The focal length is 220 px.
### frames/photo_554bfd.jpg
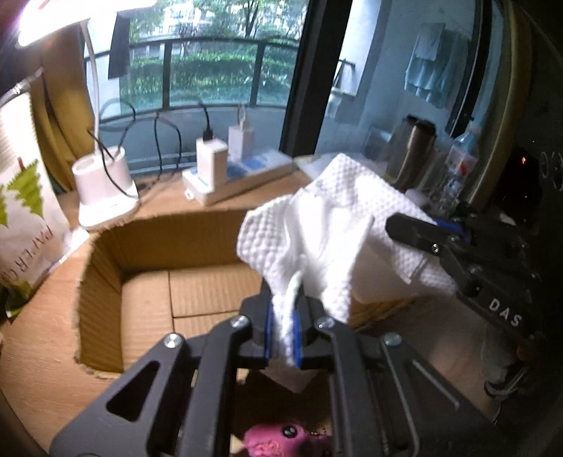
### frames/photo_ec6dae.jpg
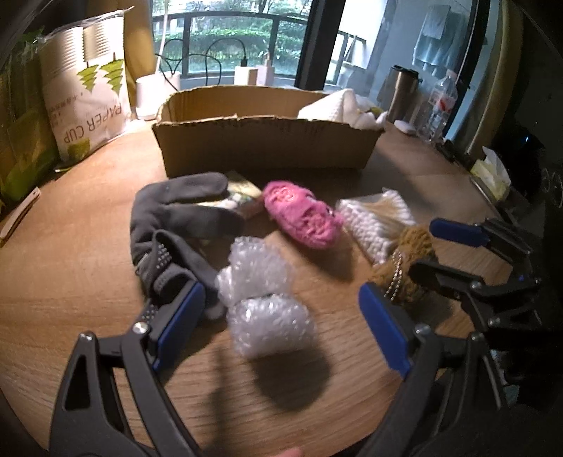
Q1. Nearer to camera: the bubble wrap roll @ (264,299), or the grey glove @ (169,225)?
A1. Between the bubble wrap roll @ (264,299) and the grey glove @ (169,225), the one closer to the camera is the bubble wrap roll.

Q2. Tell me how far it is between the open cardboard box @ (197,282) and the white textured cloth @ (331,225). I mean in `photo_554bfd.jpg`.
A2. In the real scene, the open cardboard box @ (197,282) and the white textured cloth @ (331,225) are separated by 5.7 inches, point to point.

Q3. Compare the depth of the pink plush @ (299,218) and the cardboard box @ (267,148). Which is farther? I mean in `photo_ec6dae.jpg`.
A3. Of the pink plush @ (299,218) and the cardboard box @ (267,148), the camera is farther from the cardboard box.

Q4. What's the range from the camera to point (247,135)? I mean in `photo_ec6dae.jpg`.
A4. Point (247,135) is at a depth of 7.5 inches.

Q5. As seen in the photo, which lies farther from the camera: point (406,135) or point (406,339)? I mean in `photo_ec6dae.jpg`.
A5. Seen from the camera, of point (406,135) and point (406,339) the further one is point (406,135).

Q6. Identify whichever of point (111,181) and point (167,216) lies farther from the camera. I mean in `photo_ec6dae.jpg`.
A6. Between point (111,181) and point (167,216), the one lying at greater depth is point (111,181).

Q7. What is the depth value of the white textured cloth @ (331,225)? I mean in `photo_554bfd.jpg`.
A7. The white textured cloth @ (331,225) is at a depth of 5.2 inches.

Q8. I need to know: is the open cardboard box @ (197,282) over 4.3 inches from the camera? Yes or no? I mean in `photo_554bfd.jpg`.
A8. yes

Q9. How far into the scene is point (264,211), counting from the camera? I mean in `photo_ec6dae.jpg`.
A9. The camera depth at point (264,211) is 7.8 inches.

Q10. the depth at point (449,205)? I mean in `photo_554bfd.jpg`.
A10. Along the camera's viewing axis, point (449,205) is 14.8 inches out.

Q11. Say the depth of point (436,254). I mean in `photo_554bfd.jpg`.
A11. Point (436,254) appears at a camera distance of 4.0 inches.

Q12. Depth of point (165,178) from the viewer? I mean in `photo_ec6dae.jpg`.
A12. Point (165,178) has a depth from the camera of 8.2 inches.

